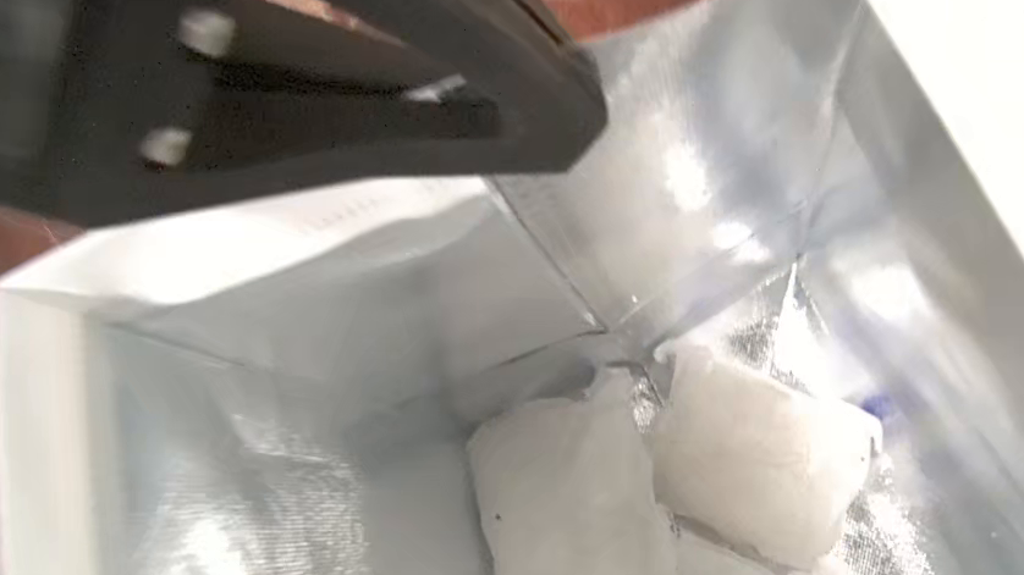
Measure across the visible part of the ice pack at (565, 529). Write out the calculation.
Physical size ~ 7.4 cm
Endpoints: (487, 550), (662, 504)
Size in the image = sqrt((662 - 487)**2 + (550 - 504)**2) = 181 px
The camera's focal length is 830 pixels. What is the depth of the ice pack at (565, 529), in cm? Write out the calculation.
Distance = focal length * physical size / size in the image = 830 * 7.4 / 181 = 33.9 cm
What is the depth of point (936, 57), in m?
0.119
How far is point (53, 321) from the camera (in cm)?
14.3
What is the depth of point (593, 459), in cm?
34.6
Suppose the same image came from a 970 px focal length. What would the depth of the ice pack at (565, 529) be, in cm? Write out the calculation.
Distance = focal length * physical size / size in the image = 970 * 7.4 / 181 = 39.7 cm
